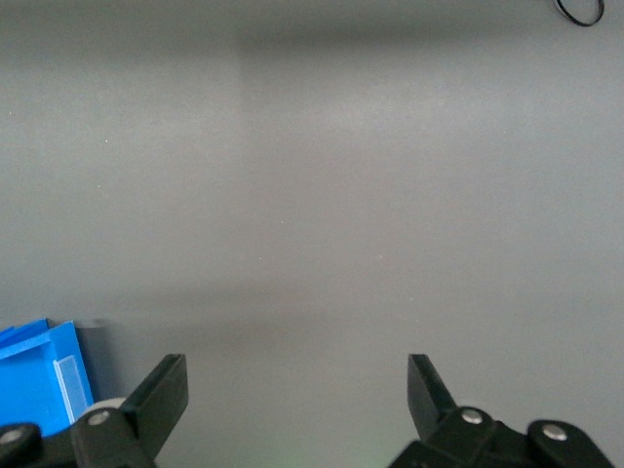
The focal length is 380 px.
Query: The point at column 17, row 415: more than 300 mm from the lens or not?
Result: yep
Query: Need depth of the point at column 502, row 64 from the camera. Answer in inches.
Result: 21.5 in
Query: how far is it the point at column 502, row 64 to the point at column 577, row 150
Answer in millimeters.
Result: 173 mm
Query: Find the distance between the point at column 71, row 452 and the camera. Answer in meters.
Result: 0.100 m
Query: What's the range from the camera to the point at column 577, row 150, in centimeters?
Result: 56.4 cm
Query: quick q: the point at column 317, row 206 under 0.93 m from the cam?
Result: yep
